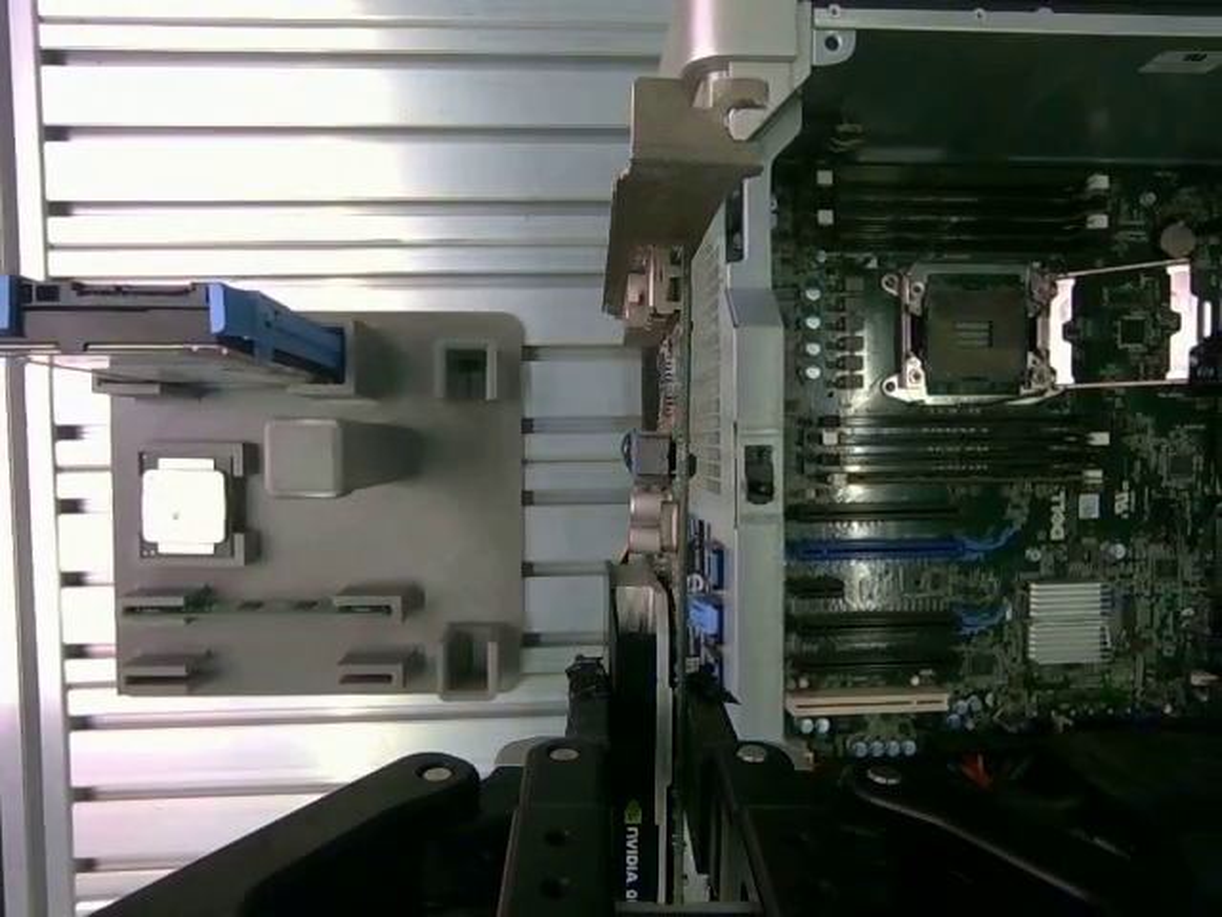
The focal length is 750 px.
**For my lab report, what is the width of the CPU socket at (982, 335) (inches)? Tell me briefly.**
The span of the CPU socket at (982, 335) from edge to edge is 3in.

